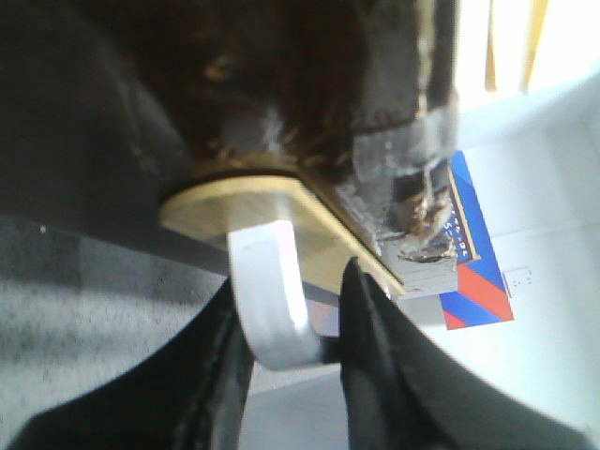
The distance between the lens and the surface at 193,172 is 83 millimetres.
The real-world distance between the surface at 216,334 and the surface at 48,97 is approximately 50 millimetres.
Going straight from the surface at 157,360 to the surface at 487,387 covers 54 millimetres.
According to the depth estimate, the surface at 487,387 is 73 millimetres from the camera.
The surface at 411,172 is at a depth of 105 millimetres.
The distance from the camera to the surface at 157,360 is 79 millimetres.
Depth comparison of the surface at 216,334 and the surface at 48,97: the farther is the surface at 216,334.
